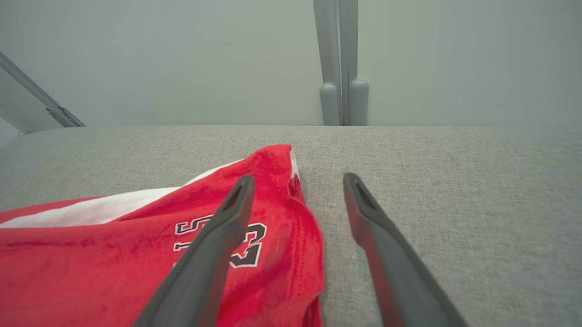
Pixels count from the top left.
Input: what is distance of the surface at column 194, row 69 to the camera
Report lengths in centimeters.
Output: It's 54.4 centimeters away.
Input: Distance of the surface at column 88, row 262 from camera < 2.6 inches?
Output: no
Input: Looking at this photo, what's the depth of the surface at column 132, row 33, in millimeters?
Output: 504 millimeters.
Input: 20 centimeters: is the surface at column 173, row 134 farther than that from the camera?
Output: yes
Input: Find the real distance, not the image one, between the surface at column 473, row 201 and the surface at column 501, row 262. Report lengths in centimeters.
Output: They're about 4.2 centimeters apart.
